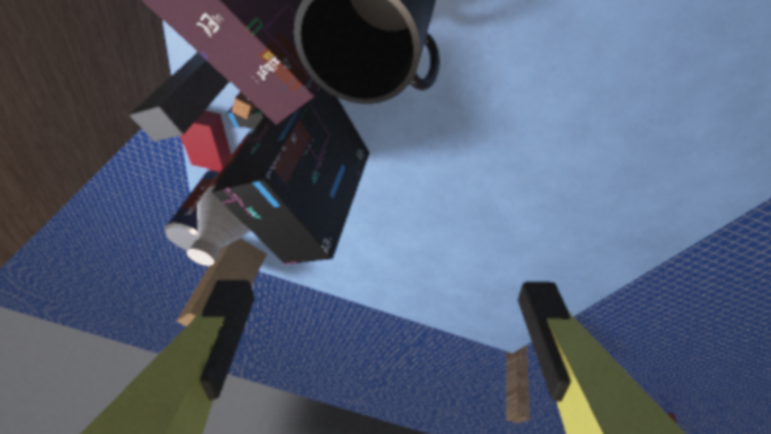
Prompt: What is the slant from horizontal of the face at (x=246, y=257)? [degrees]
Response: 90°

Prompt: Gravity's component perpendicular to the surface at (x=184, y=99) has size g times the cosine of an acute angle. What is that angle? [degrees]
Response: 90°

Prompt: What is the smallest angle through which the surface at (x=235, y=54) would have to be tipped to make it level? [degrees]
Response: 0°

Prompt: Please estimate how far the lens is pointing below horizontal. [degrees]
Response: 39°

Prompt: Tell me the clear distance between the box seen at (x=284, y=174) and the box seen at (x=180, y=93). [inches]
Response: 2.0 inches

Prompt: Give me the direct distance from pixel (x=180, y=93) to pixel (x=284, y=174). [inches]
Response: 5.5 inches

